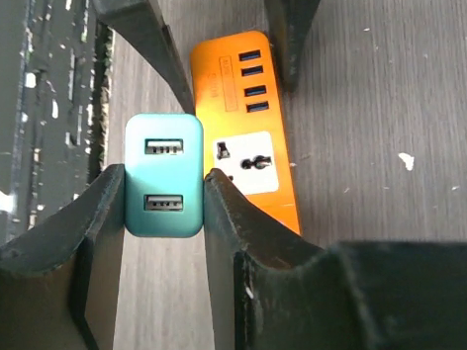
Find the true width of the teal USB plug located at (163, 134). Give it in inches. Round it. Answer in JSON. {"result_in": 1}
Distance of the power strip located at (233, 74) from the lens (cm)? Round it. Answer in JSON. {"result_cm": 25}
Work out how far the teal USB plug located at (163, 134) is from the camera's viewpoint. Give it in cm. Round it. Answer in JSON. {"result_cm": 14}
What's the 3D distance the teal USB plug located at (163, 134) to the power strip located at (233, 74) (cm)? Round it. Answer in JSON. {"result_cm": 13}
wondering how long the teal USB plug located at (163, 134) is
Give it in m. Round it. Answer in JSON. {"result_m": 0.04}
